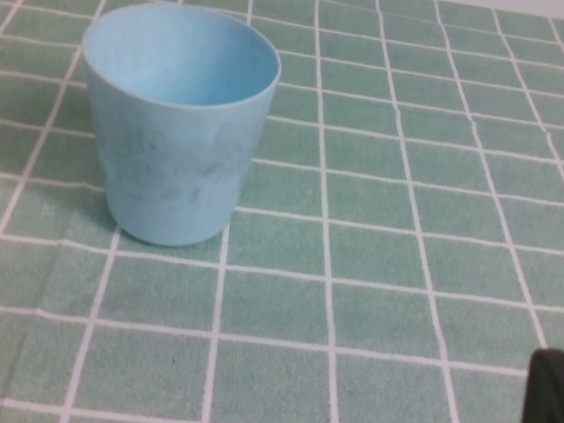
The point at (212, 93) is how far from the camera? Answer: Roughly 34.4cm from the viewpoint.
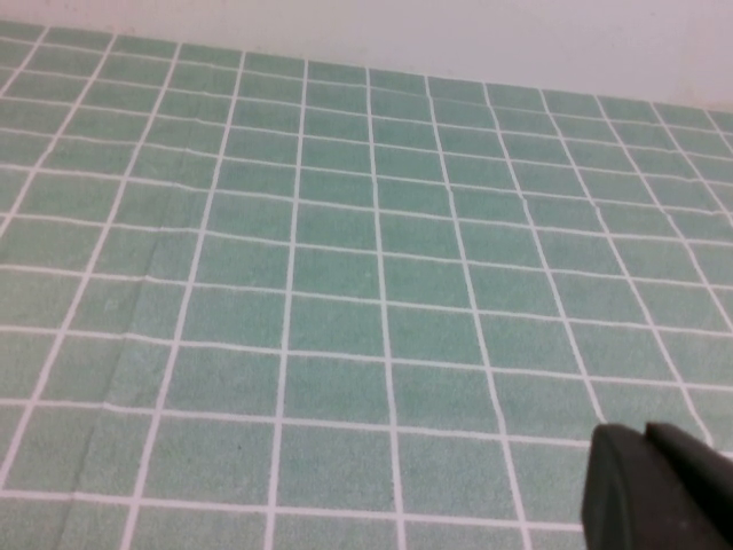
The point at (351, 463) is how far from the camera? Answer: Roughly 28.8cm from the viewpoint.
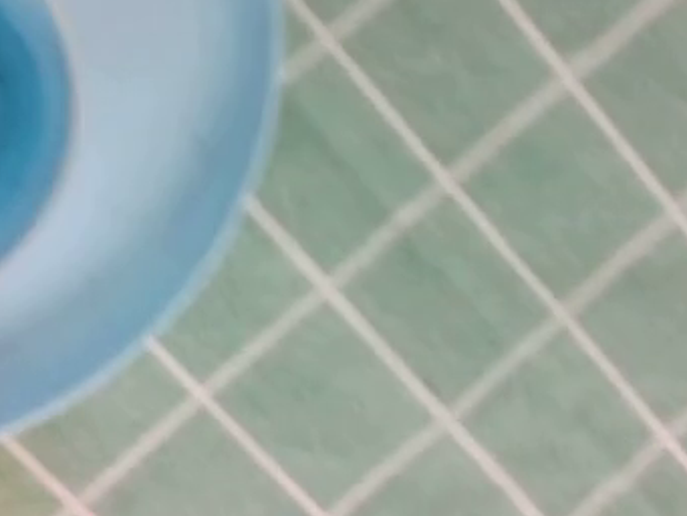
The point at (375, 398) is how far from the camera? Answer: Roughly 32.8cm from the viewpoint.
